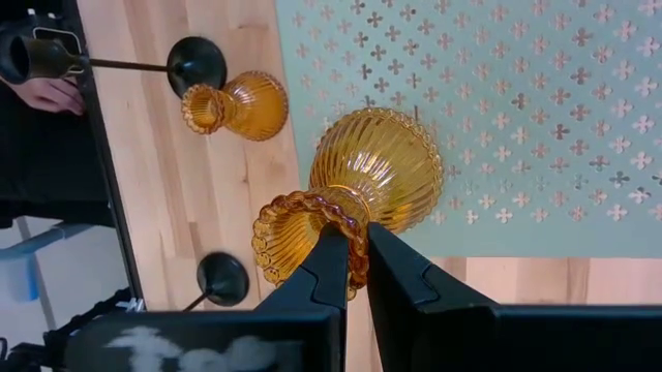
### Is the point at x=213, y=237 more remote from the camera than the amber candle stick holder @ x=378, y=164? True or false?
true

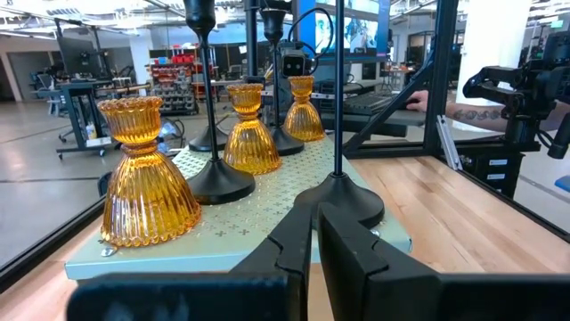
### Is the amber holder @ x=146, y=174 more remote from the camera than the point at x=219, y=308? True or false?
true

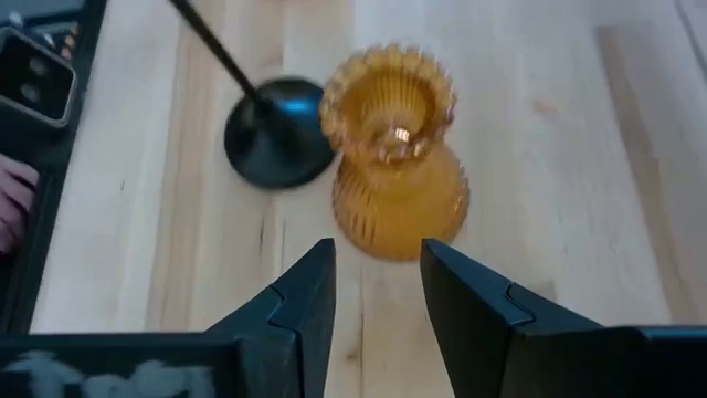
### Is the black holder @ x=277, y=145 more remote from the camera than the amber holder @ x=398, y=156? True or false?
true

